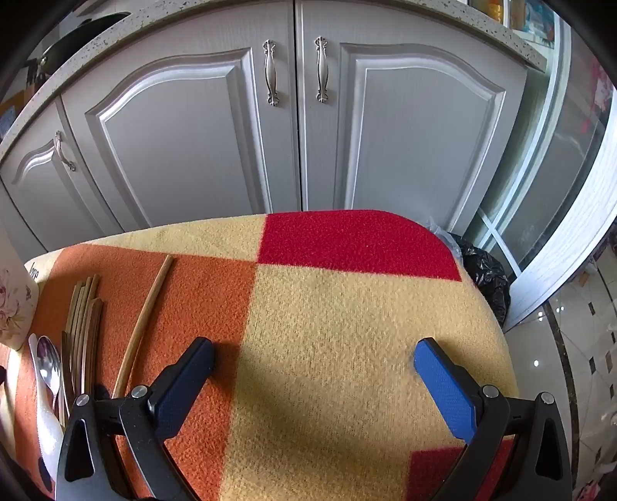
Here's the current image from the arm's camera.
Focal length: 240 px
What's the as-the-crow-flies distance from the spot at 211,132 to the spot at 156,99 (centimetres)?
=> approximately 11.9 cm
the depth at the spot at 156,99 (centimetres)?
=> approximately 23.4 cm
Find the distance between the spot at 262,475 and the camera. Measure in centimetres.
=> approximately 7.4 cm
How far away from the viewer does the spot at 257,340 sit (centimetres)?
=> approximately 11.2 cm
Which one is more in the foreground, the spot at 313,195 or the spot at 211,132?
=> the spot at 211,132
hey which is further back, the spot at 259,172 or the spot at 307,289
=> the spot at 259,172
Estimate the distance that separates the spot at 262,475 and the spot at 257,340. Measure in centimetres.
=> approximately 6.7 cm
